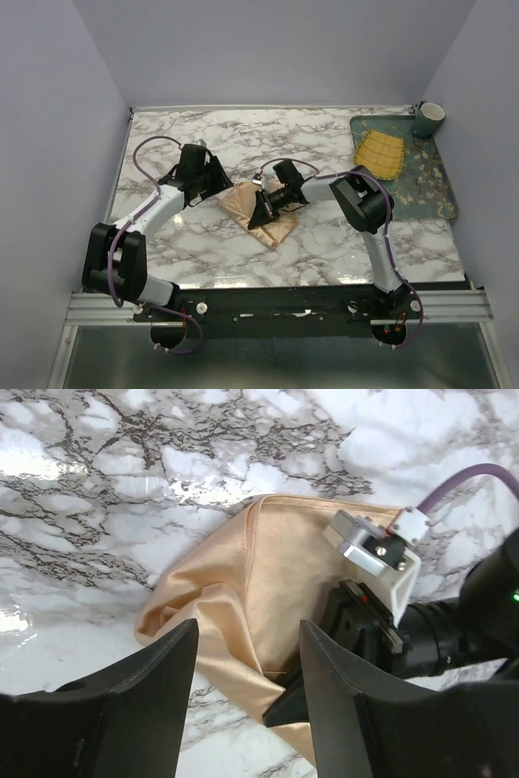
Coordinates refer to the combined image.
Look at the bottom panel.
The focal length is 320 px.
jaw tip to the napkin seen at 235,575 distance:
8.8 cm
